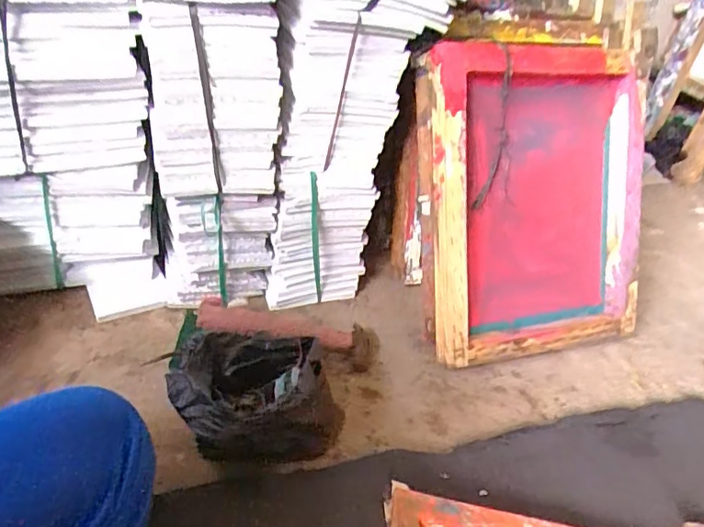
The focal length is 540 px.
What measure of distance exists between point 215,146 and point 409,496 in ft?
1.62

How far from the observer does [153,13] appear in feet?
1.95

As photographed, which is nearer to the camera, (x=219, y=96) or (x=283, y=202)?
(x=219, y=96)

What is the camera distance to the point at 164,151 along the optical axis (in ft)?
2.30

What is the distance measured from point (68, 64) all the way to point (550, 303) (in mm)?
775

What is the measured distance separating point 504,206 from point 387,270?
0.25 m

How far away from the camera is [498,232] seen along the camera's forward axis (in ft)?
2.78

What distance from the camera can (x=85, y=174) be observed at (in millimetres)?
751

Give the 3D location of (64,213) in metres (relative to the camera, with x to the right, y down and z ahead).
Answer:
(-0.417, -0.073, 0.779)

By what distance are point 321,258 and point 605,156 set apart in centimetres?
48.1

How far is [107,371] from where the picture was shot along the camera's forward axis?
2.507 ft

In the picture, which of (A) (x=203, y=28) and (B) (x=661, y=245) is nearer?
(A) (x=203, y=28)

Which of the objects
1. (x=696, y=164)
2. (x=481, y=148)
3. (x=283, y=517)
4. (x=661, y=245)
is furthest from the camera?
(x=696, y=164)

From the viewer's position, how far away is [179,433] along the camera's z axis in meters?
0.72

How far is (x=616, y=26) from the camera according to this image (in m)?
0.82

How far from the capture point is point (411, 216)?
0.94m

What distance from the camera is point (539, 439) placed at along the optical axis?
719 mm

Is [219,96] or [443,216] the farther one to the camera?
[443,216]

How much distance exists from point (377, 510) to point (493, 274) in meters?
0.41

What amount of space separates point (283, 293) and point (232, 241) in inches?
5.03

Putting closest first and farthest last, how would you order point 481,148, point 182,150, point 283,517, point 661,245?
point 283,517, point 182,150, point 481,148, point 661,245

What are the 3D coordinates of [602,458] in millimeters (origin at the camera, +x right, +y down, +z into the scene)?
(333, 260, 714)

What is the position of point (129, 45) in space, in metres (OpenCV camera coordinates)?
(-0.275, -0.269, 0.662)
